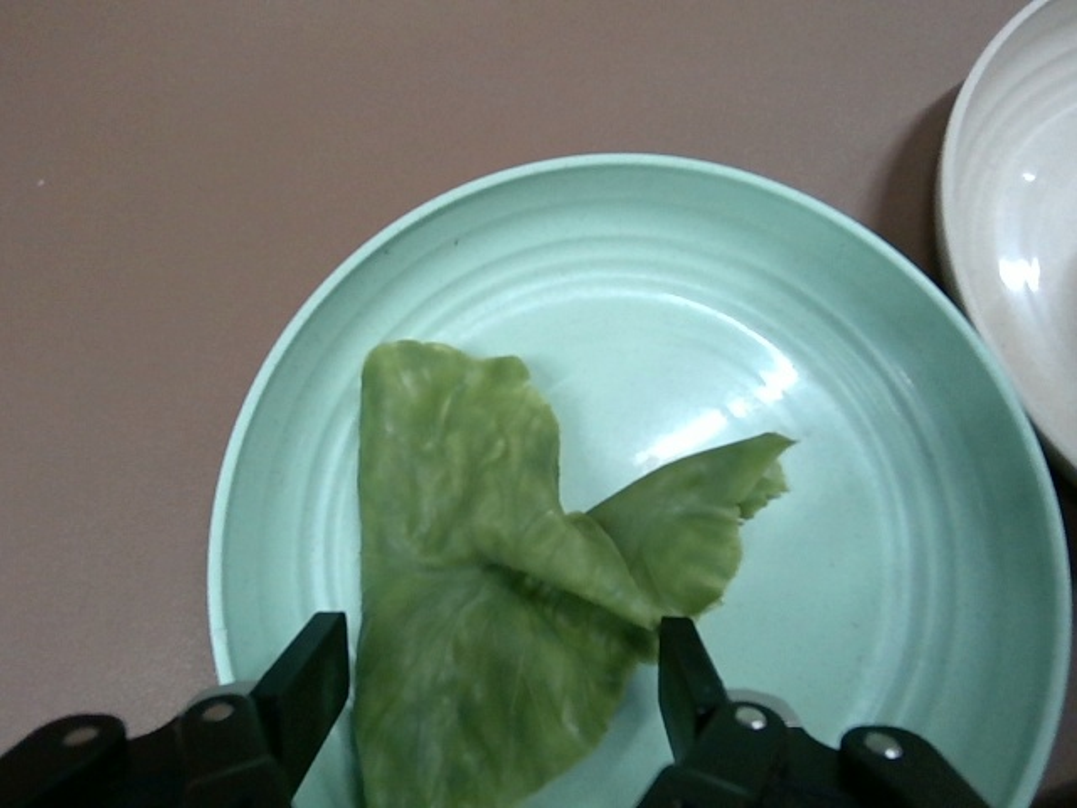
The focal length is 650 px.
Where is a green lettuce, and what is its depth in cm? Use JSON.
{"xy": [514, 610], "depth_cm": 15.4}
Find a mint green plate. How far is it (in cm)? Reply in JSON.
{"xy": [690, 307], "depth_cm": 18.3}
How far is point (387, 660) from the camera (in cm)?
15.1
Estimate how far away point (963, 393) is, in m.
0.16
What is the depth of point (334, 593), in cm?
16.1
